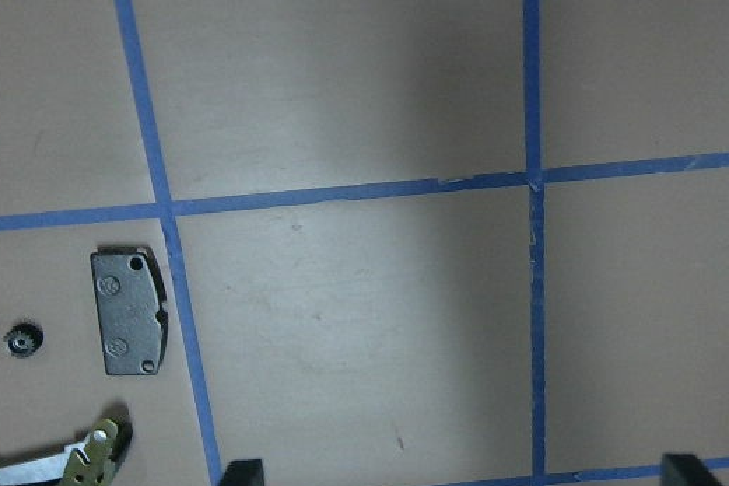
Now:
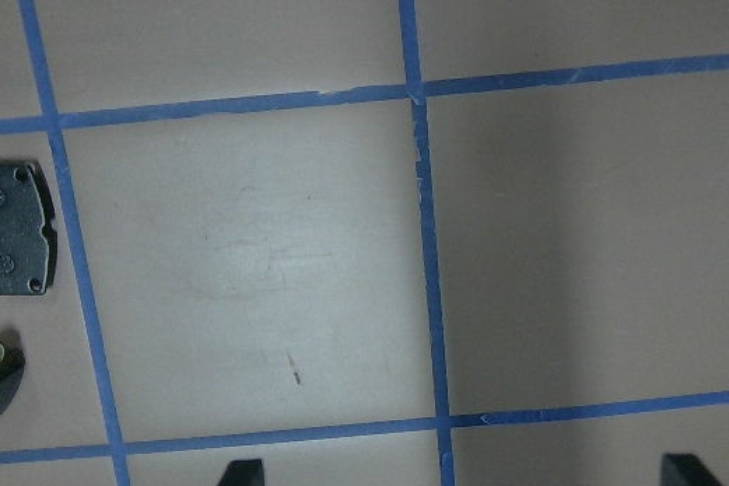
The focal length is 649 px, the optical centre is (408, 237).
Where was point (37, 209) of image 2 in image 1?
[151, 296]
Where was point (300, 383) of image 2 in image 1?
[402, 447]
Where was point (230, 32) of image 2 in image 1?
[350, 121]
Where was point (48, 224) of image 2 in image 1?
[161, 309]
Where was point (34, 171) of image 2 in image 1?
[147, 258]
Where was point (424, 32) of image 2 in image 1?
[546, 122]
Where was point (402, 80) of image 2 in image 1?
[522, 168]
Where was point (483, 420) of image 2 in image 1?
[577, 478]
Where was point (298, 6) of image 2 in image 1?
[421, 95]
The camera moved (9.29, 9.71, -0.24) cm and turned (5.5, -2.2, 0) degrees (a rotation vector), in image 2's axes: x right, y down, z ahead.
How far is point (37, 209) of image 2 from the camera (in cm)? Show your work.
In image 1: (151, 296)
Lens distortion: small
Without the rotation = (151, 296) rotated by (-5.5, 2.2, 0) degrees = (176, 358)
Shift in y = 358 − 209 = 149 px
Pixels from centre = 358 − 237 = 121 px
Depth = (focal length × move down − pixels from centre × move ahead) / shift = (649 × 9.71 − 121 × (-0.24)) / 149 = (6301.79 − (-29.04)) / 149 = 6330.83 / 149 = 42.5 cm
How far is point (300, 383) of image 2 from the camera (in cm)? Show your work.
In image 1: (402, 447)
Lens distortion: small
Without the rotation = (402, 447) rotated by (-5.5, 2.2, 0) degrees = (427, 518)
Shift in y = 518 − 383 = 135 px
Pixels from centre = 518 − 237 = 281 px
Depth = (focal length × move down − pixels from centre × move ahead) / shift = (649 × 9.71 − 281 × (-0.24)) / 135 = (6301.79 − (-67.44)) / 135 = 6369.23 / 135 = 47.2 cm
